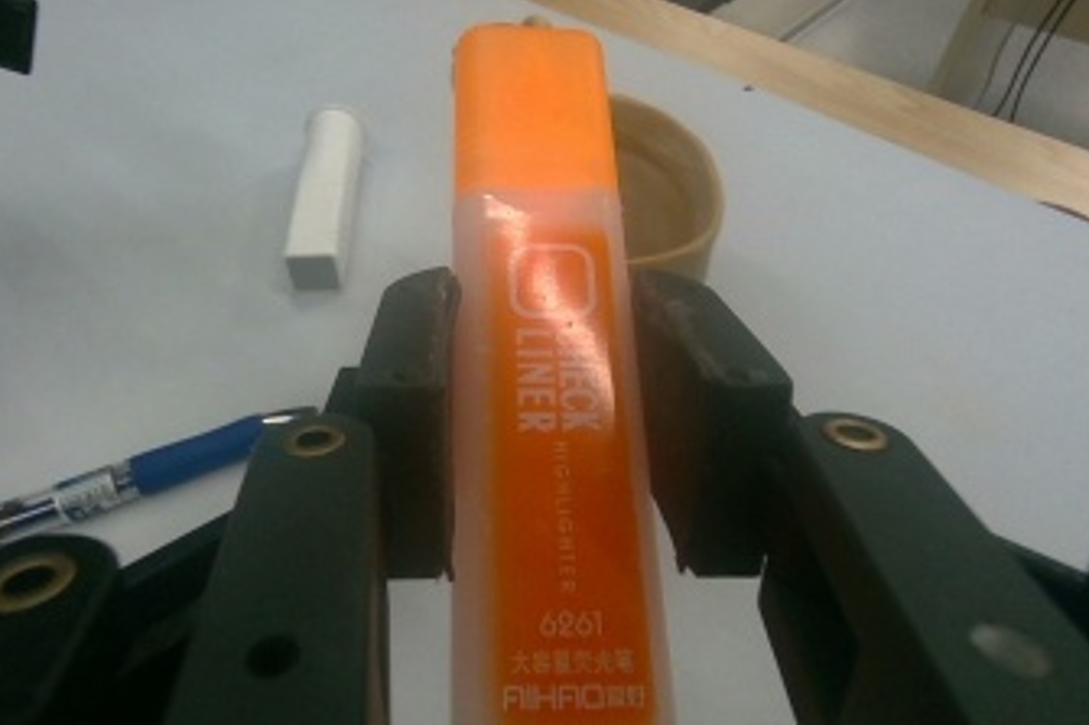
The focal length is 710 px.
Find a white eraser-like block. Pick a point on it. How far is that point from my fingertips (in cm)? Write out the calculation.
Where the fingertips would meet: pixel (548, 375), depth ≈ 11.2 cm
White eraser-like block: pixel (323, 196), depth ≈ 26.5 cm
Forward = object depth − fingertip depth = 26.5 − 11.2 = 15.3 cm
Right of the fingertips ≈ -7.2 cm
Down from the fingertips ≈ -5.8 cm
Distance = √(forward² + right² + down²) = √(15.3² + (-7.2)² + (-5.8)²) = 17.9 cm
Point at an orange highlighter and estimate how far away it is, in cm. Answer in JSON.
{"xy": [557, 661], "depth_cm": 7.4}
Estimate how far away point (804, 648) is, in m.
0.068
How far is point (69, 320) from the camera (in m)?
0.250
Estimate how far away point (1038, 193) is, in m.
0.339
